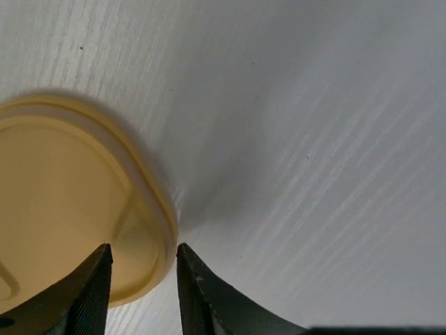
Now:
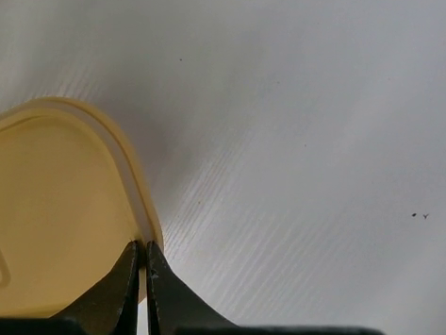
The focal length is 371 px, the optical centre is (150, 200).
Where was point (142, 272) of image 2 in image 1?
on the gripper
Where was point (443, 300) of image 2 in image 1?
out of view
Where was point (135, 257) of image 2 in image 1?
on the gripper
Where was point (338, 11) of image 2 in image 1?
out of view
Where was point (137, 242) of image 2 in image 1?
on the gripper
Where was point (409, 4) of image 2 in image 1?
out of view
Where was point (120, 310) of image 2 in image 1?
on the gripper
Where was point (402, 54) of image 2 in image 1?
out of view
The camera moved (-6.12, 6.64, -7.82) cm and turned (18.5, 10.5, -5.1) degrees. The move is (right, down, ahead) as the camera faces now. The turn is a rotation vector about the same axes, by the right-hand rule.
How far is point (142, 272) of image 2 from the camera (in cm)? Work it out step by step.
Same point in image 1: it moves with the camera, so can't triangulate
Estimated depth ~ 11.1 cm
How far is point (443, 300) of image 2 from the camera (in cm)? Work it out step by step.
Same point in image 1: out of view, so can't triangulate
Estimated depth ~ 24.2 cm
